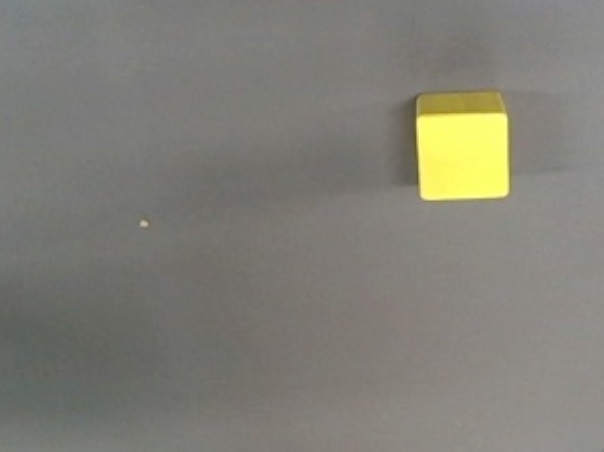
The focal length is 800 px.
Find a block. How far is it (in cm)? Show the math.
Pixel: (462, 147)
Edge pixels: (461, 91), (461, 201)
Apparent span = 201 - 91 = 110 px
True span: about 6.4 cm
Distance = focal length * true span / apparent span = 800 * 6.4 / 110 = 46.5 cm
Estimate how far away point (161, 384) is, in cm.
54.8
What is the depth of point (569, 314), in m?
0.53
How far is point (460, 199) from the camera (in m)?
0.50
